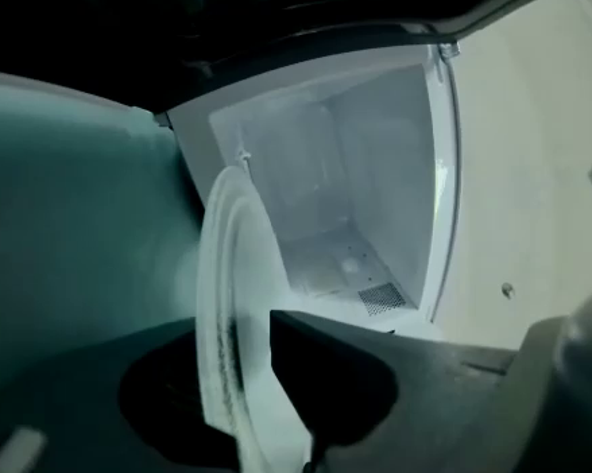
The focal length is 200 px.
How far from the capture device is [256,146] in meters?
0.36

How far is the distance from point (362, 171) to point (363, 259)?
0.493 feet

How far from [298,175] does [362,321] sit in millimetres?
285

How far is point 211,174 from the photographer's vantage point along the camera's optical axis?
0.15 metres

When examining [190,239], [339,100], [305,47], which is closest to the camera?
[305,47]

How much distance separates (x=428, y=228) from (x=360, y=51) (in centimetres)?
17.4

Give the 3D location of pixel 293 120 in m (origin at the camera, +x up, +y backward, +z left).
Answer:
(0.218, -0.351, -0.002)

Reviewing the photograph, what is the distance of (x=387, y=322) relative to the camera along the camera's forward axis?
0.852 feet

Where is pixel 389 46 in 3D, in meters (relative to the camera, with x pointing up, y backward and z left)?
(0.129, -0.106, -0.074)

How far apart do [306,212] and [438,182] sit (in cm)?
29.5

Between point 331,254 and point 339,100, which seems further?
point 331,254

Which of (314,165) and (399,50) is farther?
(314,165)

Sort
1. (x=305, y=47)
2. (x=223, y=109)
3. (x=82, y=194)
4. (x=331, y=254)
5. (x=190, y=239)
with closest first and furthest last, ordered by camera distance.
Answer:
(x=82, y=194)
(x=305, y=47)
(x=223, y=109)
(x=190, y=239)
(x=331, y=254)

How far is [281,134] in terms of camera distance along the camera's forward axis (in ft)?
1.18

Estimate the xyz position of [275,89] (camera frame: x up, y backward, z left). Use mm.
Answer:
(103, -121, 10)

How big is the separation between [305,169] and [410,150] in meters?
0.24

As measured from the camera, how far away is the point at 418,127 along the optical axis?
16.2 centimetres

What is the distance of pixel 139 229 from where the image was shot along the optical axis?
0.10 metres

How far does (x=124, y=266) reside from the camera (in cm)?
8.4

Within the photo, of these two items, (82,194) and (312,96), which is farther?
(312,96)

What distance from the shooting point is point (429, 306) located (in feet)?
0.84

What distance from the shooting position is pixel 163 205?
0.416 feet

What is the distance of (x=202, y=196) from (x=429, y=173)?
0.664 ft
